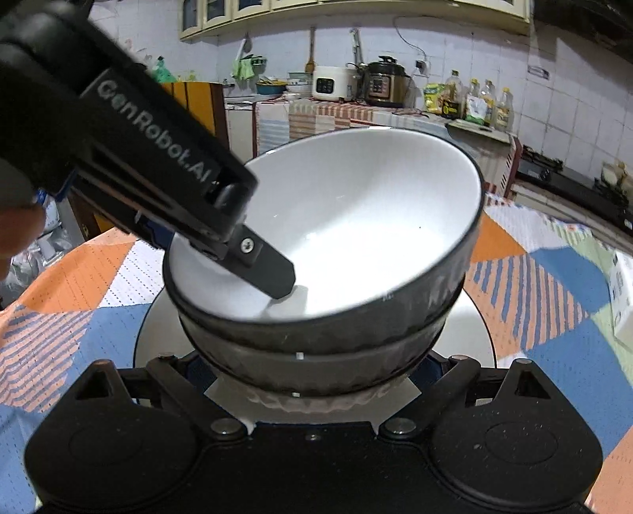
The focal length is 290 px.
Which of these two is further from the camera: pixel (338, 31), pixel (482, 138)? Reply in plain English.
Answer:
Comparing pixel (482, 138) and pixel (338, 31), the more distant object is pixel (338, 31).
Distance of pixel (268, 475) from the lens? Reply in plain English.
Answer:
The distance between the camera and pixel (268, 475) comes out to 4.4 cm.
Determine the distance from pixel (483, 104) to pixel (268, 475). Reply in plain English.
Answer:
Measured in 3D, the distance from pixel (483, 104) to pixel (268, 475) is 161.7 cm.
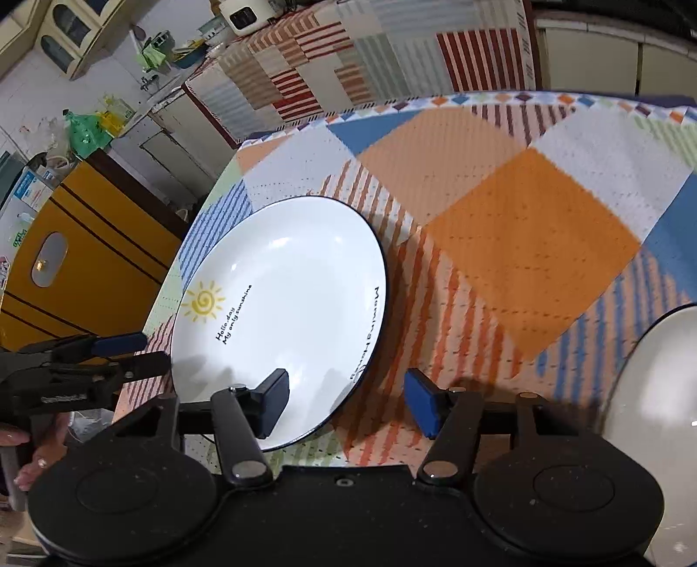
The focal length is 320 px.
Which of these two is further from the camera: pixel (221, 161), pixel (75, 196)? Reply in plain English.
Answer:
Comparing pixel (75, 196) and pixel (221, 161), the more distant object is pixel (221, 161).
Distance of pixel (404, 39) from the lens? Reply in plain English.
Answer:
The distance between the camera and pixel (404, 39) comes out to 74.6 cm.
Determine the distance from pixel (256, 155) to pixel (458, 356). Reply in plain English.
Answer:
Measured in 3D, the distance from pixel (256, 155) to pixel (458, 356) is 36.9 cm.
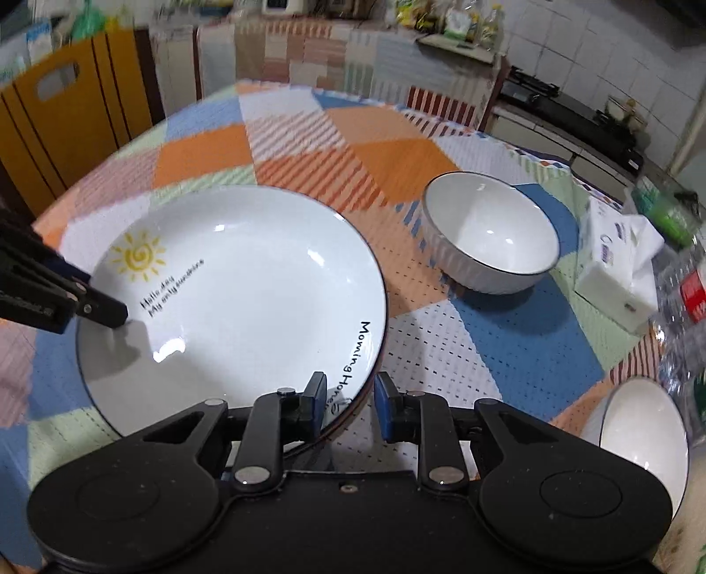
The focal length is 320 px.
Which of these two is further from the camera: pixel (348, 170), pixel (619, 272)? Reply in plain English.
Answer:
Comparing pixel (619, 272) and pixel (348, 170), the more distant object is pixel (348, 170).
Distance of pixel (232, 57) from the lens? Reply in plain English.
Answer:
The distance between the camera and pixel (232, 57) comes out to 111.9 cm.
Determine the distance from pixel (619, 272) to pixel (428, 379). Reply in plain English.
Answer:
Measured in 3D, the distance from pixel (619, 272) to pixel (428, 379) is 22.0 cm.
